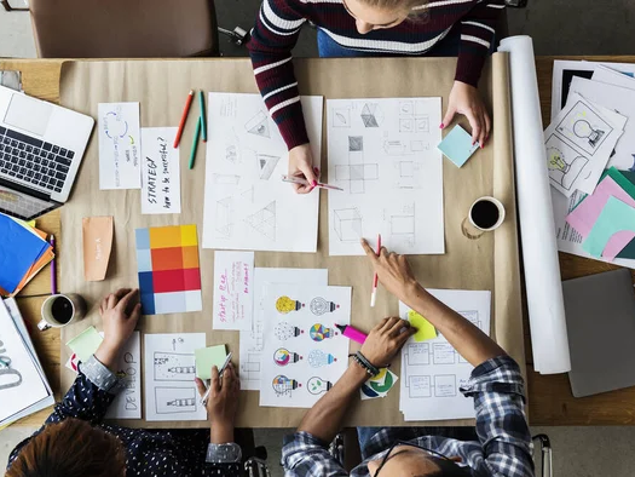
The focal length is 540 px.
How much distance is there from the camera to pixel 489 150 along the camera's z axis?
121 centimetres

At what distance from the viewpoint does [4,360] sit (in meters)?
1.21

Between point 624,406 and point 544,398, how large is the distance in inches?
6.7

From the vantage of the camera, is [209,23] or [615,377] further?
[209,23]

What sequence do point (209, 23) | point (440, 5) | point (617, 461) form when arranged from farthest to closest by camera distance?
point (617, 461), point (209, 23), point (440, 5)

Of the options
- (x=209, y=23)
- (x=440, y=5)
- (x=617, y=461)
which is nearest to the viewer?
(x=440, y=5)

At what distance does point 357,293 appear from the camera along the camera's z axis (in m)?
1.20

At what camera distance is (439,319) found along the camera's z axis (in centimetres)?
113

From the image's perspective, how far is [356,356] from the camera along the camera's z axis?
117cm

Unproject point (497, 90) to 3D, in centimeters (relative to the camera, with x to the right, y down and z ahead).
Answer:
(40, -33, 120)

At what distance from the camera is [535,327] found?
1.15 m

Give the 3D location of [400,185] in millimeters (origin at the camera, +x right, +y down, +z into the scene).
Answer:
(187, -118, 1211)

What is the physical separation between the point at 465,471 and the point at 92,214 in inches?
36.7

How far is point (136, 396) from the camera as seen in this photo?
120 centimetres

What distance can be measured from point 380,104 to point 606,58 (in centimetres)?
54

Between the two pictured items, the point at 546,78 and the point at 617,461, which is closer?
the point at 546,78

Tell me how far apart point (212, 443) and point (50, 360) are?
421mm

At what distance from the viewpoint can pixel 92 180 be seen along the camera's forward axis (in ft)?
4.01

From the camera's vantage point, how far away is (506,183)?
1.18 m

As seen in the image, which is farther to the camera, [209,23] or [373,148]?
[209,23]

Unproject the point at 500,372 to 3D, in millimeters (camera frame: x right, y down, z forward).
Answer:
(361, 264, 1072)

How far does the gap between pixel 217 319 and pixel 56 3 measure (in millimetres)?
945

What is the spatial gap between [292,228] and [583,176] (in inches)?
26.4
